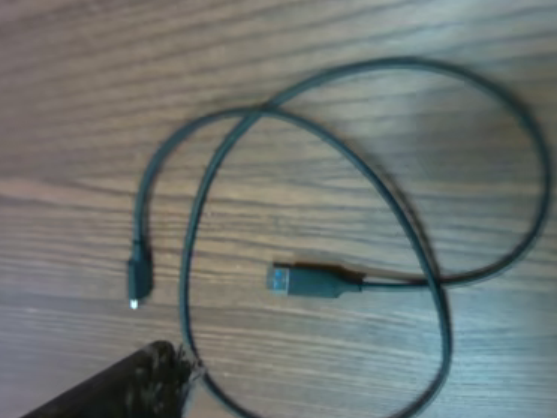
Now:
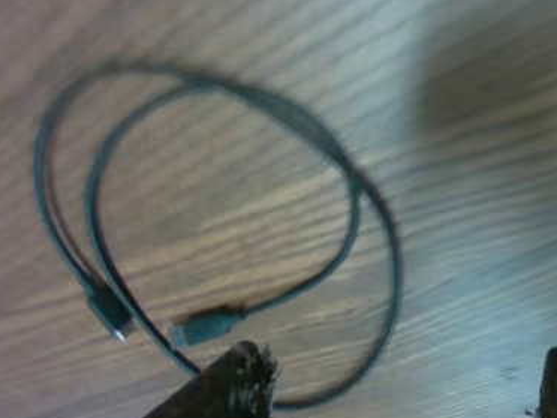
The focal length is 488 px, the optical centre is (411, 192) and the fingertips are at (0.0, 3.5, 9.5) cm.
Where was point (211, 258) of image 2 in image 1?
[329, 217]
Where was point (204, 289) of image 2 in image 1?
[303, 245]
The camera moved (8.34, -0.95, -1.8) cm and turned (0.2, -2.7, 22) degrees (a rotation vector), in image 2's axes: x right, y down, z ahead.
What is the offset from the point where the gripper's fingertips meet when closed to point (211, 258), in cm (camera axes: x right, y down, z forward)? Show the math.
Match in image 1: (329, 217)
Lens distortion: small
With the camera's turn undone = (329, 217) rotated by (-0.2, 2.7, -22) degrees = (367, 243)
Parallax in x = 367 - 211 = 156 px
Pixels from centre = 367 - 411 = -44 px
Depth = (focal length * move right - pixels from centre * move ahead) / parallax = (488 * 8.34 - (-44) * (-1.8)) / 156 = (4069.92 - 79.2) / 156 = 3990.72 / 156 = 25.6 cm
Right of the camera = (x - centre x) * depth / focal length = (211 - 411) * 25.6 / 488 = -10.5 cm
Down from the camera = (y - centre y) * depth / focal length = (258 - 192) * 25.6 / 488 = 3.5 cm
Offset = (right, down, depth) - fingertips = (-10.5, 3.5, 25.6) - (0.0, 3.5, 9.5) = (-10.5, 0.0, 16.1) cm
Between the fingers? no
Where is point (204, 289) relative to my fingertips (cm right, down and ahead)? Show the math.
Match in image 1: (303, 245)
Lens distortion: small
With the camera's turn undone = (303, 245) rotated by (-0.2, 2.7, -22) degrees = (354, 278)
Parallax in x = 354 - 204 = 150 px
Pixels from centre = 354 - 411 = -57 px
Depth = (focal length * move right - pixels from centre * move ahead) / parallax = (488 * 8.34 - (-57) * (-1.8)) / 150 = (4069.92 - 102.6) / 150 = 3967.32 / 150 = 26.4 cm
Right of the camera = (x - centre x) * depth / focal length = (204 - 411) * 26.4 / 488 = -11.2 cm
Down from the camera = (y - centre y) * depth / focal length = (289 - 192) * 26.4 / 488 = 5.2 cm
Offset = (right, down, depth) - fingertips = (-11.2, 5.2, 26.4) - (0.0, 3.5, 9.5) = (-11.2, 1.7, 16.9) cm
Between the fingers? no
